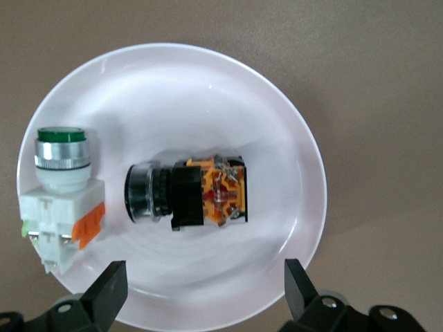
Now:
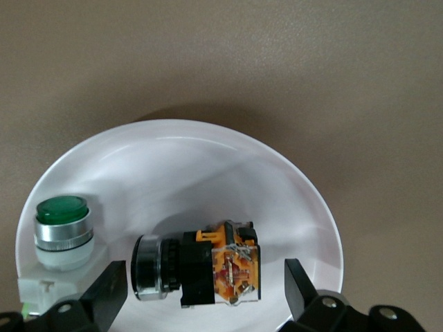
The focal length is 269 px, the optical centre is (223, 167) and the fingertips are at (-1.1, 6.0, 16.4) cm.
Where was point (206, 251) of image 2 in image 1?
[195, 176]
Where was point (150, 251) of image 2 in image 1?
[142, 175]
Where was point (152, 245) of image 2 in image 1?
[144, 170]
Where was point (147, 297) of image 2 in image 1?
[141, 219]
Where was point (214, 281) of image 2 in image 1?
[203, 202]
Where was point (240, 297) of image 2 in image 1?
[228, 219]
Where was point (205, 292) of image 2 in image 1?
[194, 213]
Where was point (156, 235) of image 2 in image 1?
[148, 164]
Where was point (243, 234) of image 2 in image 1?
[232, 160]
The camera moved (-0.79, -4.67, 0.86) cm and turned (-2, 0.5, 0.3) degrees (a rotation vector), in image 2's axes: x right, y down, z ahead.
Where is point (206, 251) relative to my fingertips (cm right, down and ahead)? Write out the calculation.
Match in image 1: (195, 176)
Lens distortion: small
Corrected for the turn = (195, 176) rotated by (2, -0.5, -0.3) degrees = (193, 167)
Disparity in y = 167 - 251 = -84 px
Pixels from centre = 167 - 167 = 0 px
Depth = (focal length * move down - pixels from centre * move ahead) / disparity = (269 * (-4.67) - 0 * 0.86) / (-84) = (-1256.23 - 0) / (-84) = -1256.23 / (-84) = 15.0 cm
Right of the camera = (x - centre x) * depth / focal length = (206 - 223) * 15.0 / 269 = -0.9 cm
Down from the camera = (y - centre y) * depth / focal length = (251 - 167) * 15.0 / 269 = 4.7 cm
Offset = (right, down, depth) - fingertips = (-0.9, 4.7, 15.0) - (-1.1, 6.0, 16.4) = (0.2, -1.3, -1.4) cm
Between the fingers? maybe
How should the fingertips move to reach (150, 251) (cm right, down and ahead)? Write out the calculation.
Match in image 1: (142, 175)
Lens distortion: small
Corrected for the turn = (142, 175) rotated by (2, -0.5, -0.3) degrees = (139, 166)
Disparity in y = 166 - 251 = -85 px
Pixels from centre = 166 - 167 = -1 px
Depth = (focal length * move down - pixels from centre * move ahead) / disparity = (269 * (-4.67) - (-1) * 0.86) / (-85) = (-1256.23 - (-0.86)) / (-85) = -1255.37 / (-85) = 14.8 cm
Right of the camera = (x - centre x) * depth / focal length = (150 - 223) * 14.8 / 269 = -4.0 cm
Down from the camera = (y - centre y) * depth / focal length = (251 - 167) * 14.8 / 269 = 4.6 cm
Offset = (right, down, depth) - fingertips = (-4.0, 4.6, 14.8) - (-1.1, 6.0, 16.4) = (-2.9, -1.4, -1.6) cm
Between the fingers? maybe
